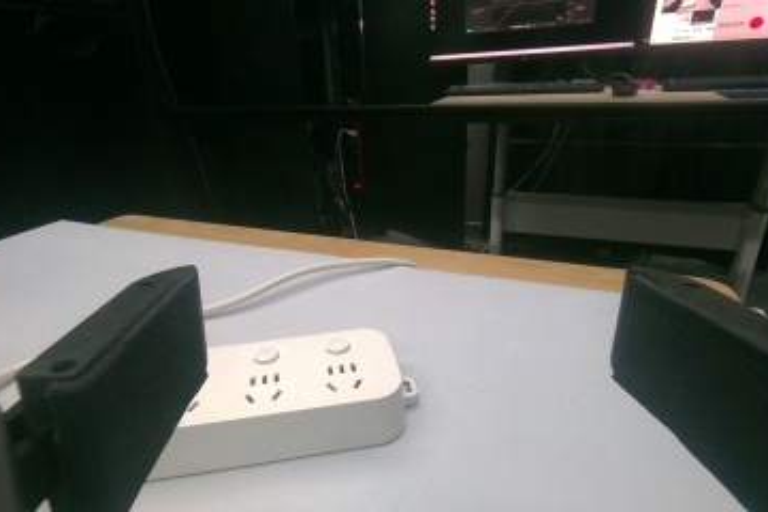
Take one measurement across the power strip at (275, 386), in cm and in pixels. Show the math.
Real span ≈ 6.7 cm
Edge pixels: (269, 343), (287, 459)
Span in pixels = sqrt((287 - 269)^2 + (459 - 343)^2) = 117 px
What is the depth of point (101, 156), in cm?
123.8
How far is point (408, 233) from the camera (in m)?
2.277
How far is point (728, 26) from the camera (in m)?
1.236
